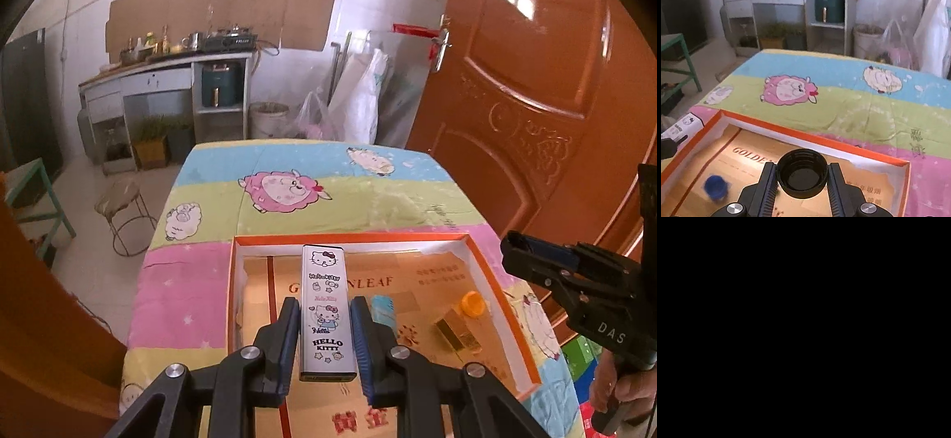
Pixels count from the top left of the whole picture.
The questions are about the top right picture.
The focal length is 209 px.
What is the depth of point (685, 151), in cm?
27.4
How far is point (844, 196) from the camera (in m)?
0.09
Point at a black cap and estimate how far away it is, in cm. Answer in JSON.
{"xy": [801, 178], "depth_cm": 12.6}
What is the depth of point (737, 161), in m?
0.29
